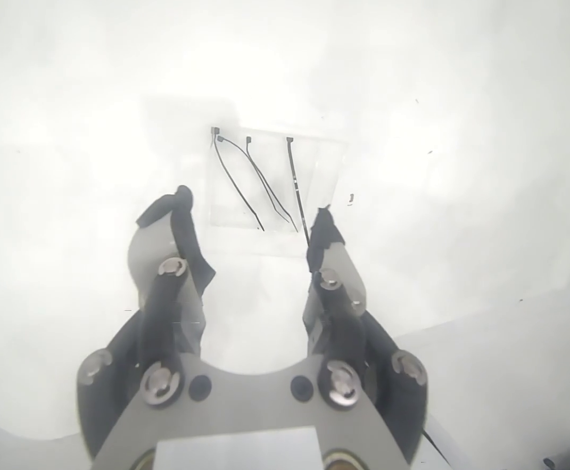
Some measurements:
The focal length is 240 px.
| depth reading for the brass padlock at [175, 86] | Not in this picture |
